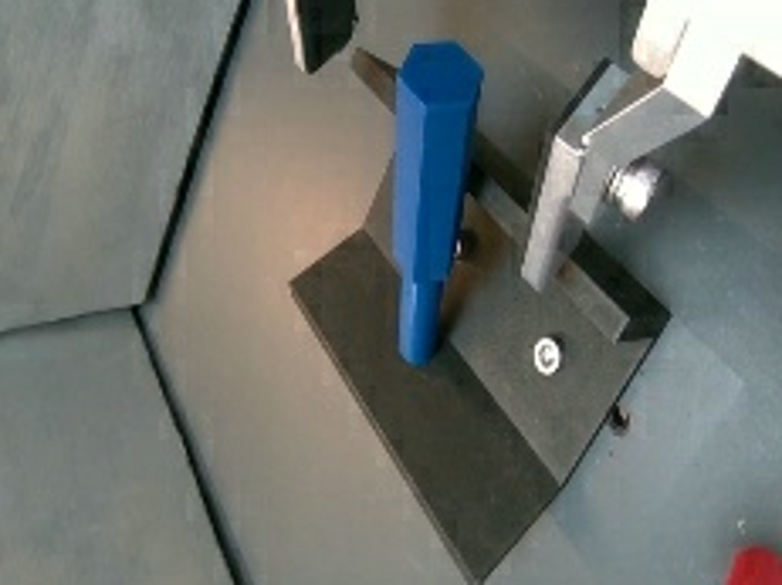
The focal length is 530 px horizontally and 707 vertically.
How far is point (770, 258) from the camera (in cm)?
15.4
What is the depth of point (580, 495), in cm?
18.6
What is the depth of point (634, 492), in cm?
17.5
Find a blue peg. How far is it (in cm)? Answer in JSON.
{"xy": [441, 82], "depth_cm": 13.4}
